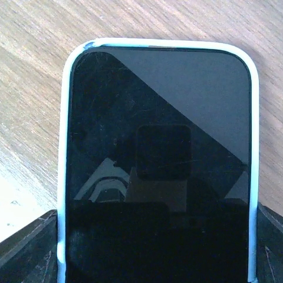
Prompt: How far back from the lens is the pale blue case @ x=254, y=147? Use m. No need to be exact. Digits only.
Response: 0.09

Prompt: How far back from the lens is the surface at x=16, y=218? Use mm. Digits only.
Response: 100

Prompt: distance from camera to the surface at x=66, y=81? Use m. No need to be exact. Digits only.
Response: 0.09

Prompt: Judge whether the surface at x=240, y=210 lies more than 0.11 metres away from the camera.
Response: no

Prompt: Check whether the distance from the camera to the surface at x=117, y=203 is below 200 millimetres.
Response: yes

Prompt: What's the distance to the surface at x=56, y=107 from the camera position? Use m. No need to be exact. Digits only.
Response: 0.10

